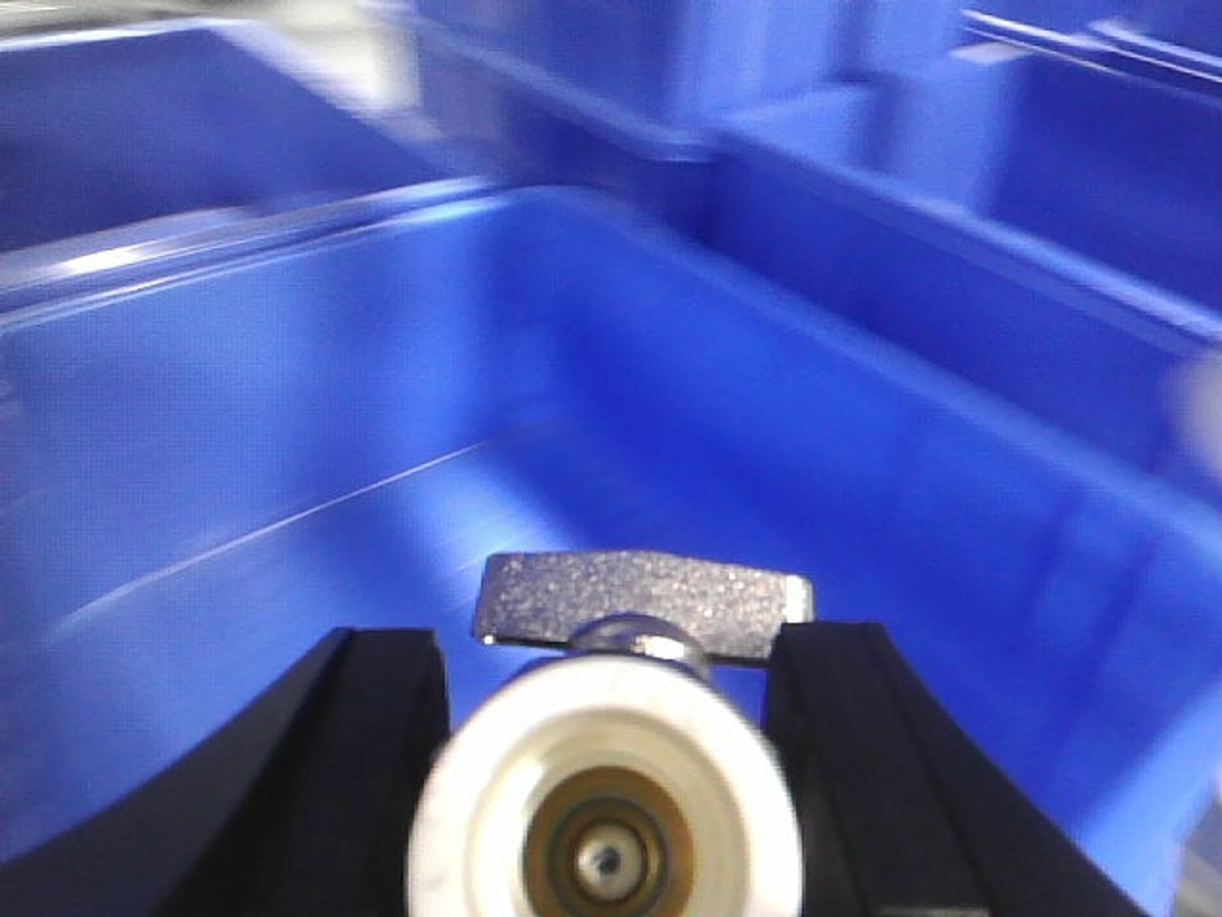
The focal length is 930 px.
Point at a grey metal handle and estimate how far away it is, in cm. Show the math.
Pixel: (640, 598)
Edges: (480, 590), (811, 618)
Apparent size = sqrt((811 - 480)^2 + (618 - 590)^2) = 332 px
Actual size ≈ 4.0 cm
Depth = focal length * actual size / apparent size = 930 * 4.0 / 332 = 11.2 cm
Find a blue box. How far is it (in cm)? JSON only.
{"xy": [287, 440], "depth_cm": 50.4}
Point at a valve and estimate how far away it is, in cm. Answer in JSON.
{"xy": [602, 812], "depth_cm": 9.0}
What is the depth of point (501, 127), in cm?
81.8
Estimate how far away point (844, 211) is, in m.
0.568
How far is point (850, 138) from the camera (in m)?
0.715
